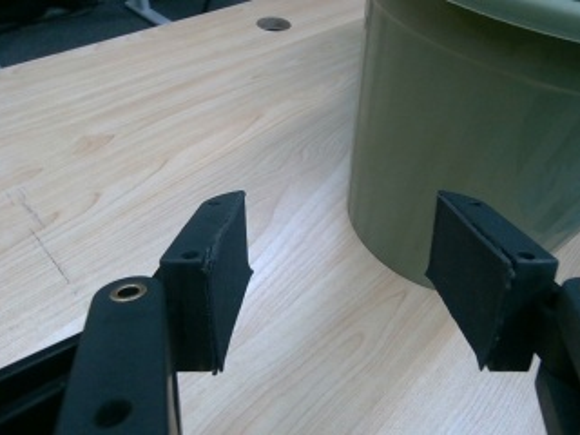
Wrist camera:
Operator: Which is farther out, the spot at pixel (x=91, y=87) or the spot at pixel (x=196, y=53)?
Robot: The spot at pixel (x=196, y=53) is the more distant one.
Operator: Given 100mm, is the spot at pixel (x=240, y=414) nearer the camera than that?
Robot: No.
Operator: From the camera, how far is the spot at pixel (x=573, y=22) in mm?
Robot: 125mm or so.
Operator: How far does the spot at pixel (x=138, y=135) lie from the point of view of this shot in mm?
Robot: Close to 377mm.
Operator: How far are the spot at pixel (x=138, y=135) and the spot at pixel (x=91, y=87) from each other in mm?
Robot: The distance is about 102mm.
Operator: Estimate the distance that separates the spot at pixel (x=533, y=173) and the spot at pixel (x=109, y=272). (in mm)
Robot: approx 265mm
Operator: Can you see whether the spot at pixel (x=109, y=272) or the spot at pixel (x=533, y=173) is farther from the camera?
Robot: It's the spot at pixel (x=109, y=272).
